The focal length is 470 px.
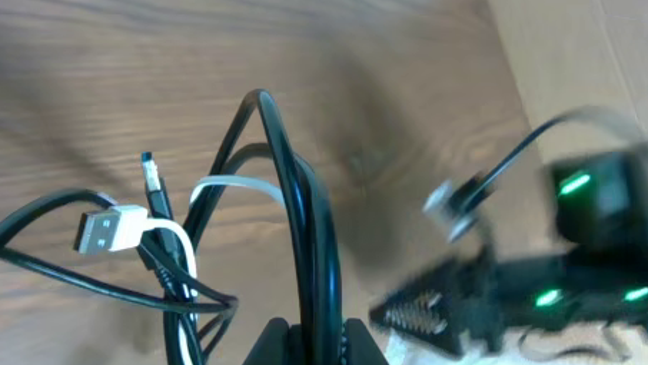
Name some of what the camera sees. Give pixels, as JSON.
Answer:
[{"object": "white cable", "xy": [189, 248]}, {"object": "black cable", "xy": [303, 232]}]

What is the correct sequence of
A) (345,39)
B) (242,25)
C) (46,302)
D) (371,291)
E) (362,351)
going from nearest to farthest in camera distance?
(362,351)
(46,302)
(242,25)
(371,291)
(345,39)

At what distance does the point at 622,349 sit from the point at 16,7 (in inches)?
41.15

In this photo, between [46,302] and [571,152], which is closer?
[46,302]

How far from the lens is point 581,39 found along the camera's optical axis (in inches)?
32.25

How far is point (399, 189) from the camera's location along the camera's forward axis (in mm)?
568

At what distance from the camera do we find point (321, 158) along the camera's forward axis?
0.486 m

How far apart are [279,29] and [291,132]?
115 millimetres

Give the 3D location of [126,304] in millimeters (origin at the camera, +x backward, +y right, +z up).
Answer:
(-321, -138, -85)

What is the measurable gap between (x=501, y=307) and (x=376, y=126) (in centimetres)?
27.6

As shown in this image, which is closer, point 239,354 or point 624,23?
point 239,354

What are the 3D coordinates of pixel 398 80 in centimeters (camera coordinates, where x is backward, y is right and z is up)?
(-62.3, 9.9, 13.6)

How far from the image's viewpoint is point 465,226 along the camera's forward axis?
38.7 cm

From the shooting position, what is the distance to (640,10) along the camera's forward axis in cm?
75.9

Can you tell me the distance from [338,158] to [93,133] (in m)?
0.251

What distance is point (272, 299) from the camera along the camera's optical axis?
40.4 centimetres

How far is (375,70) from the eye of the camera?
592 millimetres

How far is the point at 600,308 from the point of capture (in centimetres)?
32.6
